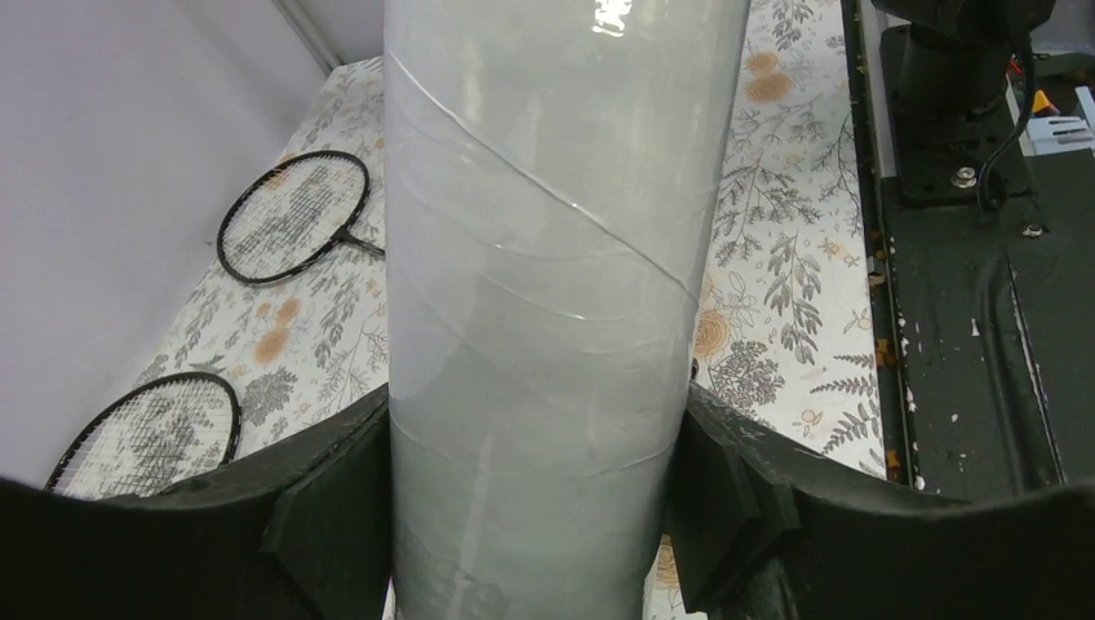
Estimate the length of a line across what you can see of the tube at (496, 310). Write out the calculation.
Physical size ≈ 5.3 cm
Opposite edges: (389, 310), (696, 310)
Size in the image = 696 − 389 = 307 px
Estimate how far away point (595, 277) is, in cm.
8.3
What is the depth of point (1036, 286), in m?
0.321
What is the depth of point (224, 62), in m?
0.715
